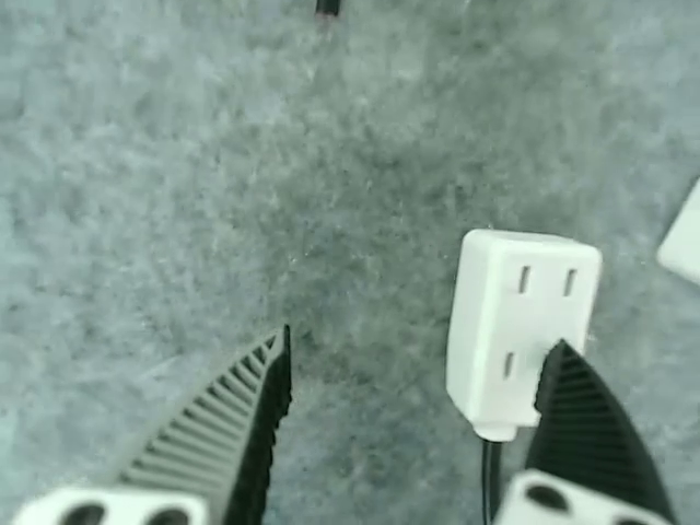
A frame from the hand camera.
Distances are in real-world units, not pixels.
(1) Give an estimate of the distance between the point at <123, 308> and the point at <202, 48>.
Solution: ~6.8 centimeters
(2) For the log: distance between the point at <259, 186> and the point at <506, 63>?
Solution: approx 7.2 centimeters
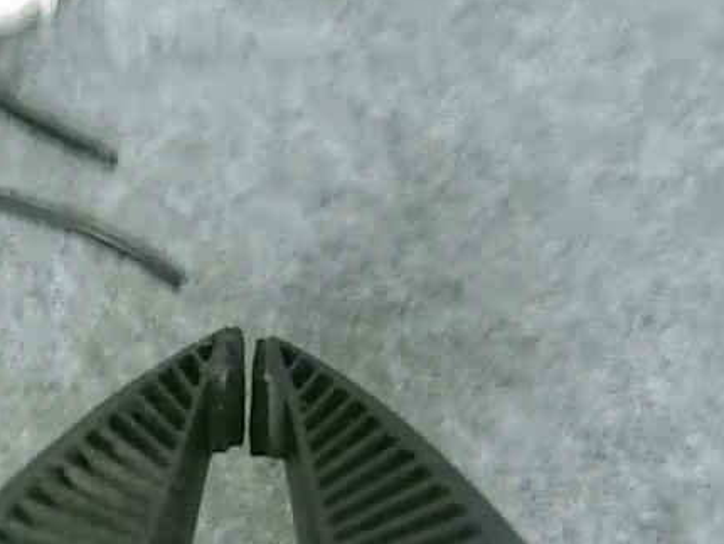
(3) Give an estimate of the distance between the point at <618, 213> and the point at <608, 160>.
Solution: ~1.9 centimeters
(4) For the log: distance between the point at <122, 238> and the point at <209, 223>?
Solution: approx 2.4 centimeters
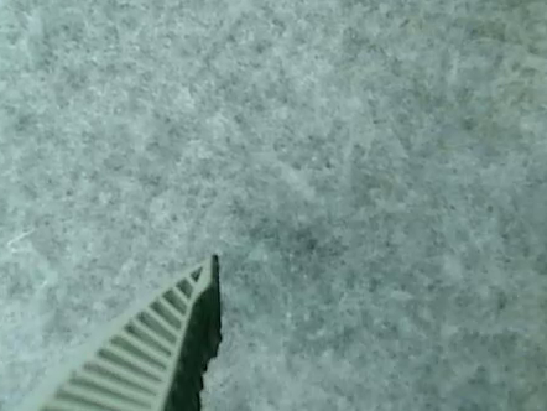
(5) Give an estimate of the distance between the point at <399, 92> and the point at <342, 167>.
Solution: ~2.4 centimeters
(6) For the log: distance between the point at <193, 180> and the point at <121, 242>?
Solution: approx 2.3 centimeters
